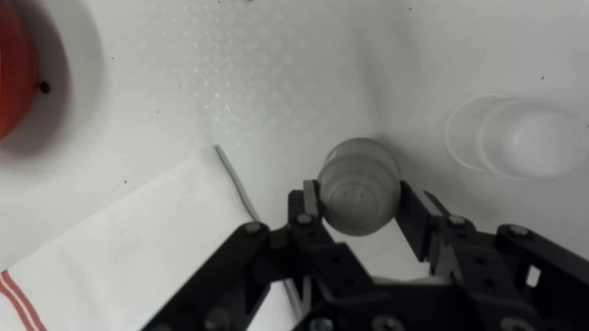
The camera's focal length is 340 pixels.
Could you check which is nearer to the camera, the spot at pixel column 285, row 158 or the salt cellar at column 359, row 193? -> the salt cellar at column 359, row 193
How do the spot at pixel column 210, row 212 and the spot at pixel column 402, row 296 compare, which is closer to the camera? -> the spot at pixel column 402, row 296
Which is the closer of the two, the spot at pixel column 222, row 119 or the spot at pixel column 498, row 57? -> the spot at pixel column 498, row 57
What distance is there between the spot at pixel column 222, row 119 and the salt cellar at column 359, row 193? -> 12.8 centimetres
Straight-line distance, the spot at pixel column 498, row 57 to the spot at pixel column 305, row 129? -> 12.0 centimetres
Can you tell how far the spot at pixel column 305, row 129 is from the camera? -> 22.7 centimetres
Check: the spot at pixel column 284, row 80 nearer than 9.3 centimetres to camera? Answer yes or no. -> no
